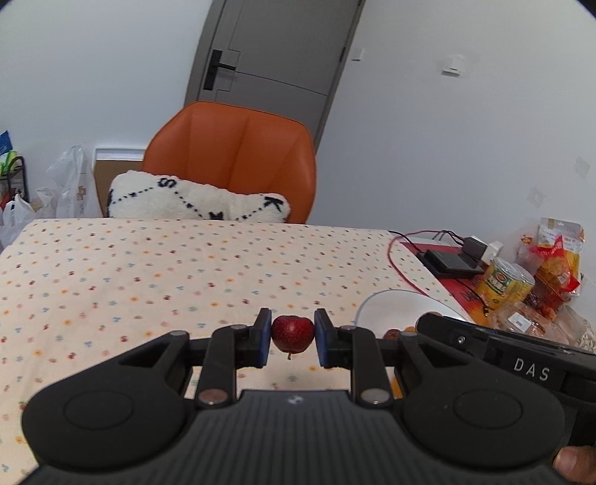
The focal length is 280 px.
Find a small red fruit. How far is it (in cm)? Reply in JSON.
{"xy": [292, 333], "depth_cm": 13.2}
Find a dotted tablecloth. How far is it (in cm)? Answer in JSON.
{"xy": [149, 269], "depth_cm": 29.9}
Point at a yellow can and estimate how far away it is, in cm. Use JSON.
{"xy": [507, 280], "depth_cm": 41.8}
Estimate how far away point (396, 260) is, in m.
0.497
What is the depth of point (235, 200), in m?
0.669
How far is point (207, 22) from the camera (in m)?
1.034
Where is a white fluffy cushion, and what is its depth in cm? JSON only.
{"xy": [197, 202], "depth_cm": 63.5}
